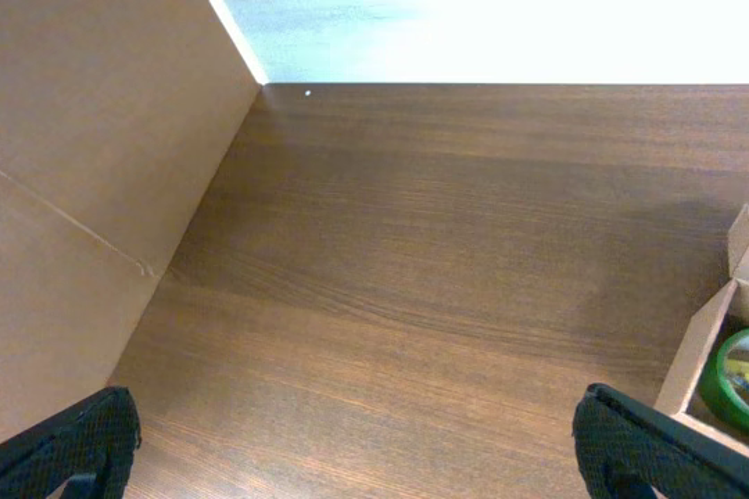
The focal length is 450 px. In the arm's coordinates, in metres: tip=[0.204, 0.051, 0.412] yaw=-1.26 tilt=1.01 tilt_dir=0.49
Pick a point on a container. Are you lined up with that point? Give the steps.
Container: pixel (694, 354)
Spot straight below the gripper: (471, 489)
Offset right in the image ≈ 0.210 m
Offset up in the image ≈ 0.104 m
Image right, in the arm's axes = (cos(yaw), sin(yaw)) = (cos(-1.26), sin(-1.26)) = (0.306, -0.952)
Image up, in the arm's axes = (-sin(yaw), cos(yaw)) = (0.952, 0.306)
Move = offset right · image right + offset up · image up = 0.210 · (0.306, -0.952) + 0.104 · (0.952, 0.306) = (0.163, -0.168) m
Goal = tip + move = (0.204, 0.051) + (0.163, -0.168) = (0.367, -0.117) m
Length of the move = √(0.163² + (-0.168)²) = 0.234 m
Lined up (within 0.02 m)? 0.234 ≥ 0.02, so no
